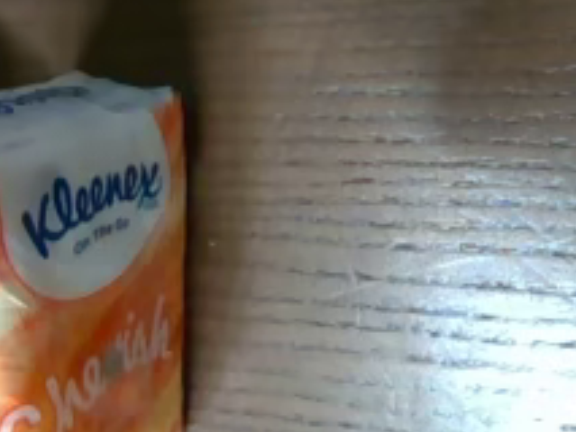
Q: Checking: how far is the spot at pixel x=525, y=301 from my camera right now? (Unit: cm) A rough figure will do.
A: around 15 centimeters
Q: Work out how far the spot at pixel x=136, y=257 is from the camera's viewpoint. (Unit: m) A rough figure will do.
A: around 0.15 meters
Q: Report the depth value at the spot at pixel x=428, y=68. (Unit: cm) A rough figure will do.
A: around 14 centimeters
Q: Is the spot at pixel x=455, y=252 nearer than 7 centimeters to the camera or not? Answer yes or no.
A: no
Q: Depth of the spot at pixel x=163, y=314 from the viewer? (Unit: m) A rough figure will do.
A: around 0.17 meters
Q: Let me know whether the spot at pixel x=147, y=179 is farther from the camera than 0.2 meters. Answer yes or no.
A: no
